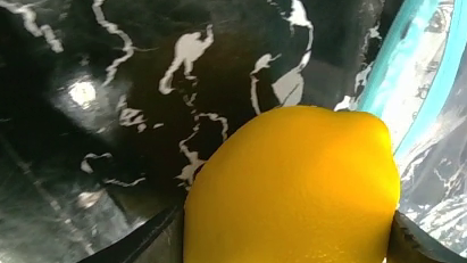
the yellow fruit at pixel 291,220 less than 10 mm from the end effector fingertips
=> No.
